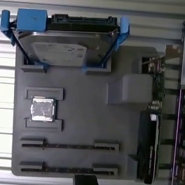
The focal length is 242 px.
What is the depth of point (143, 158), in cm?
31.3
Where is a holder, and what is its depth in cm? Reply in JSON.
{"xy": [80, 120], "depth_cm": 36.7}
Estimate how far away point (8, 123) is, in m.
0.373
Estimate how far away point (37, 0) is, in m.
0.373
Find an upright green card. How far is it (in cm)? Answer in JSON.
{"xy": [150, 143], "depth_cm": 29.7}
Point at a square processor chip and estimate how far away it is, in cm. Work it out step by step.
Position in the image: (42, 110)
Opposite edges: (30, 108), (54, 110)
Apparent size = √((54 - 30)² + (110 - 108)²) = 24 px
True size ≈ 3.5 cm
Distance from the camera = focal length × true size / apparent size = 242 × 3.5 / 24 = 35.3 cm
